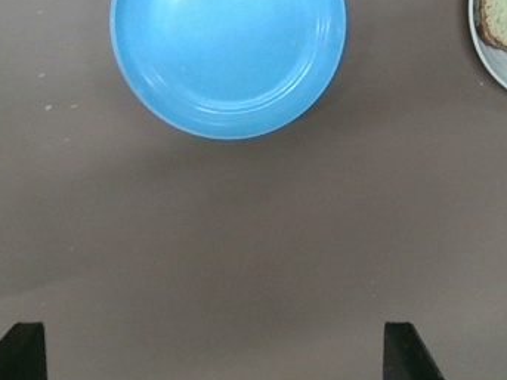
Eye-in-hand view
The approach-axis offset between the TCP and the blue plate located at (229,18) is 0.347 m.
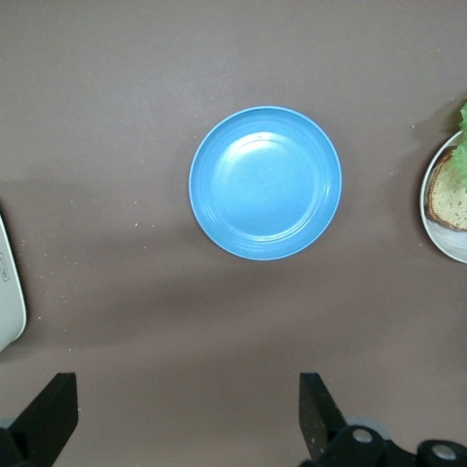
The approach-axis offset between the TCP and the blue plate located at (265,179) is 0.349 m.
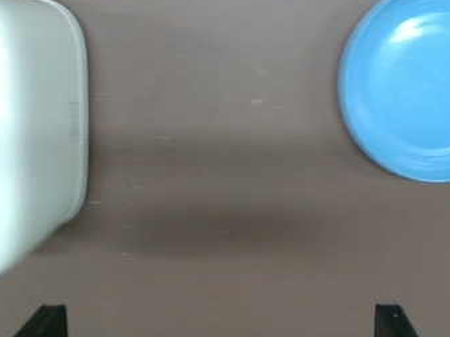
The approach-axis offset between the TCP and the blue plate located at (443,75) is 0.362 m.
